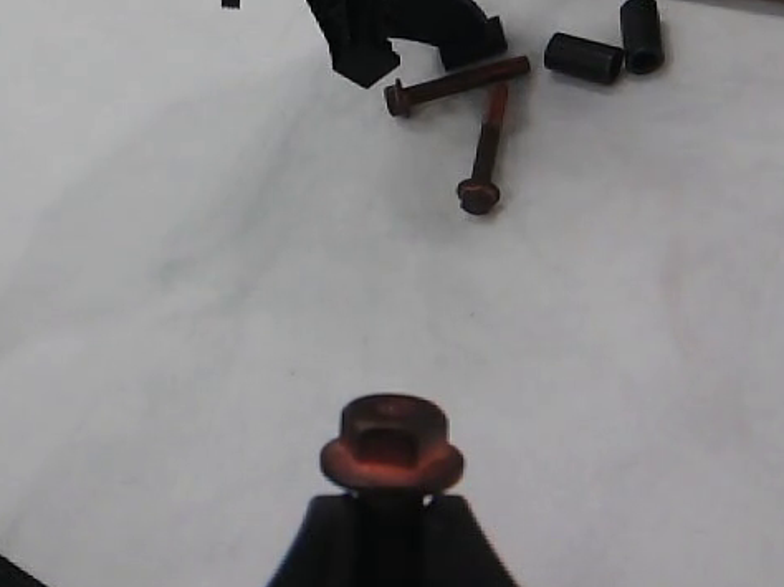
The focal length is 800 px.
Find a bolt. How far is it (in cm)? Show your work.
Pixel: (402, 100)
Edges: (387, 101), (525, 75)
Span in the image = √((525 − 387)² + (101 − 75)²) = 140 px
Physical span ≈ 6.7 cm
Distance from the camera = focal length × physical span ÷ span in the image = 800 × 6.7 ÷ 140 = 38.3 cm
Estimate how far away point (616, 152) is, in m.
0.35
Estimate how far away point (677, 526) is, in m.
0.28
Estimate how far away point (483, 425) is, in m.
0.32
